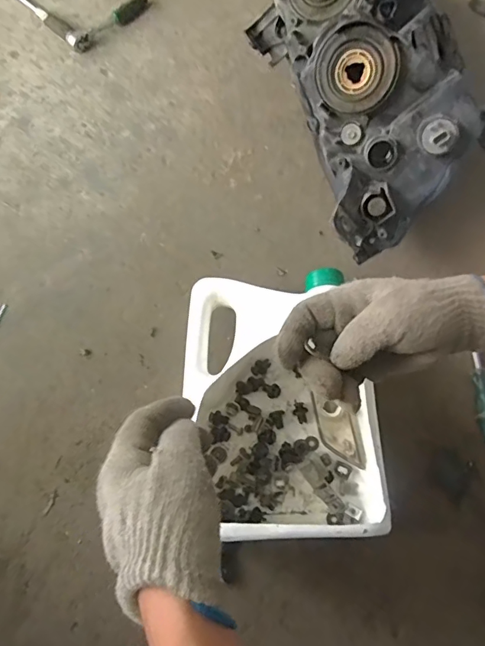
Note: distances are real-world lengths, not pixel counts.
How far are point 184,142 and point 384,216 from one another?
334 millimetres

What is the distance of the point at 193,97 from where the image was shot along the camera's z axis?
0.742m

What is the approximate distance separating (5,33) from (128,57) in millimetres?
210

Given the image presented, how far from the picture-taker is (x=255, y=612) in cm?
51.2

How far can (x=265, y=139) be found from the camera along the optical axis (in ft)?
2.332

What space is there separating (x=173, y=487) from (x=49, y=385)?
0.398 m

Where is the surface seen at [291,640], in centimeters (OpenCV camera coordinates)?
(5.4, 35.3, 50.6)

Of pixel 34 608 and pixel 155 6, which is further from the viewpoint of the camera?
pixel 155 6

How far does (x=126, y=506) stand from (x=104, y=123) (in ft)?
2.075

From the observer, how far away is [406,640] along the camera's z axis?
0.508 metres

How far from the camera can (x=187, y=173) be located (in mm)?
701

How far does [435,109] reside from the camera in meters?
0.561

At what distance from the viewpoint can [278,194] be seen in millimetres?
677

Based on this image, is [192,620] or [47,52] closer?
[192,620]

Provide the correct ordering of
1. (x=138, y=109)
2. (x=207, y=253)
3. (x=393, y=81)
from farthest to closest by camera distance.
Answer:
(x=138, y=109), (x=207, y=253), (x=393, y=81)

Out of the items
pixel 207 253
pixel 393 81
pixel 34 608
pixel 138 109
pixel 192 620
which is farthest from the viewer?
pixel 138 109

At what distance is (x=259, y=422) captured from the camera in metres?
0.576

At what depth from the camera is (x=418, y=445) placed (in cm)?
57.2

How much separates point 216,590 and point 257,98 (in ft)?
2.303

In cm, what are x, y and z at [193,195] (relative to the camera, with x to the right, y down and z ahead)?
(-7.1, -18.1, 68.4)

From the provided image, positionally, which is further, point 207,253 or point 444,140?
point 207,253

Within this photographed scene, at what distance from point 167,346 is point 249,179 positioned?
26.8 cm

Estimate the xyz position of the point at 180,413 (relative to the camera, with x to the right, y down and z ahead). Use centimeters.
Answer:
(-4.4, 6.4, 33.0)
